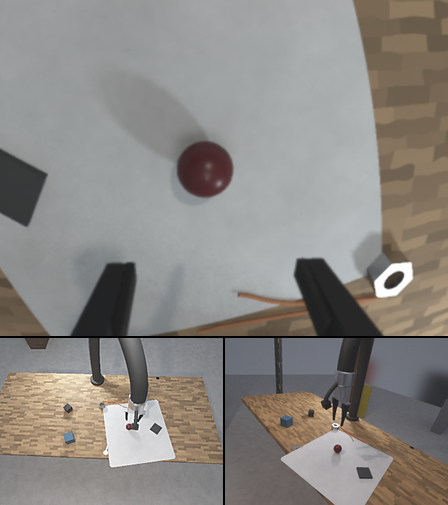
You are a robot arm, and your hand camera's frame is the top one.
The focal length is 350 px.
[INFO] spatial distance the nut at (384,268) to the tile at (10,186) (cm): 32.1
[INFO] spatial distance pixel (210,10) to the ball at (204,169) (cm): 10.0
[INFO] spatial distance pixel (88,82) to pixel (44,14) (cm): 5.5
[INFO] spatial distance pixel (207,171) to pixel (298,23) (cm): 11.4
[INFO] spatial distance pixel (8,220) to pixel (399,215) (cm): 33.7
